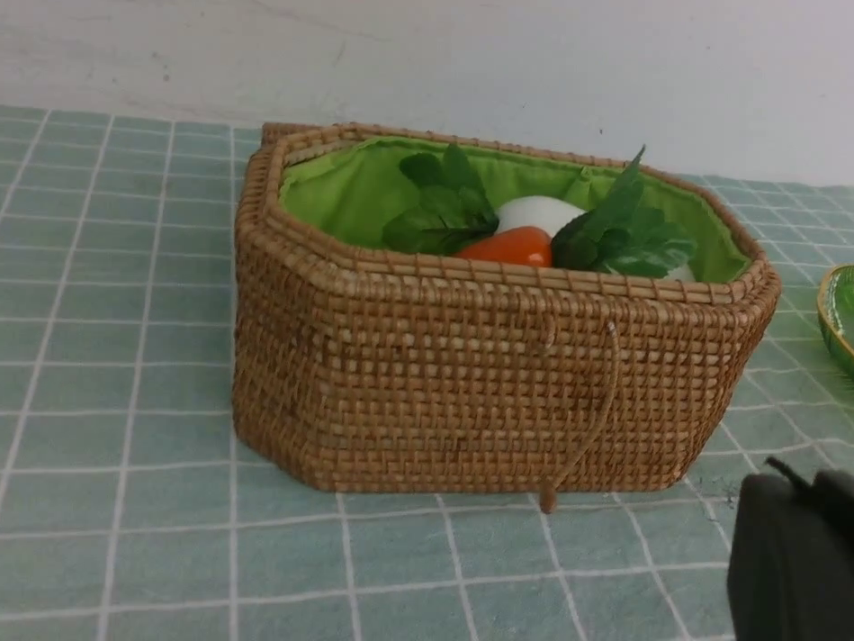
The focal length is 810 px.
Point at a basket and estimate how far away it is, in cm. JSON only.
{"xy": [445, 374], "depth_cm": 35.9}
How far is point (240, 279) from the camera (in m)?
0.369
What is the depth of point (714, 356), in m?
0.391
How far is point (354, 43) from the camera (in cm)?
73.3
